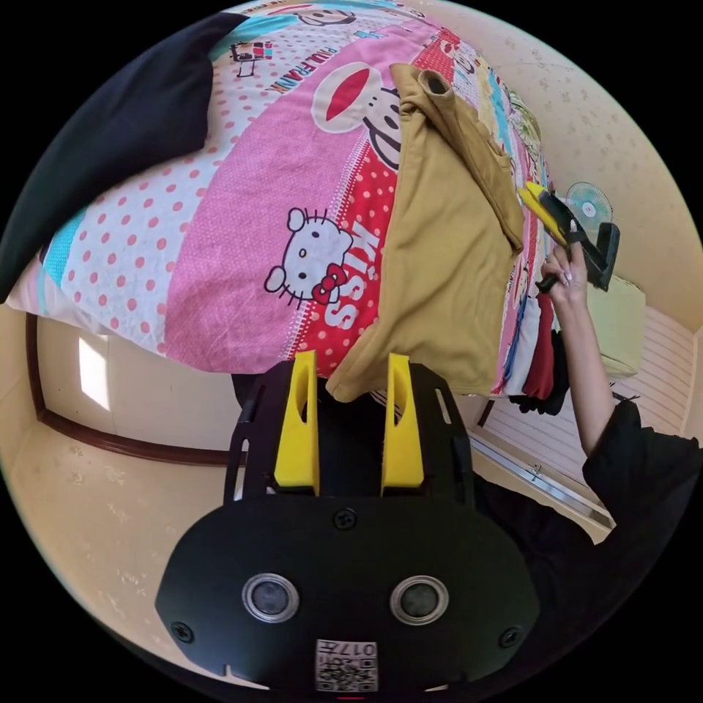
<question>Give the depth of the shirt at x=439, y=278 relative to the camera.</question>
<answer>Estimated at 25.7 cm.</answer>
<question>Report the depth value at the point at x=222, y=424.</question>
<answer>81.9 cm.</answer>
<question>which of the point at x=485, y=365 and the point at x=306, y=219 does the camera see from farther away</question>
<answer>It's the point at x=485, y=365.</answer>
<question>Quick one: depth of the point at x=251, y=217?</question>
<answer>Its depth is about 13.3 cm.</answer>
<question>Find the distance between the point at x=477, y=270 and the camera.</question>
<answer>The point at x=477, y=270 sits about 33.5 cm away.</answer>
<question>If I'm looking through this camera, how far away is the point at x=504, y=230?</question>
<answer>Estimated at 36.5 cm.</answer>
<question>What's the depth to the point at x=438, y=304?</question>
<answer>27.8 cm.</answer>
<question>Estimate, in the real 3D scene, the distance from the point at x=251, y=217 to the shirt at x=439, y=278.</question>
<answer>approx 23.7 cm</answer>
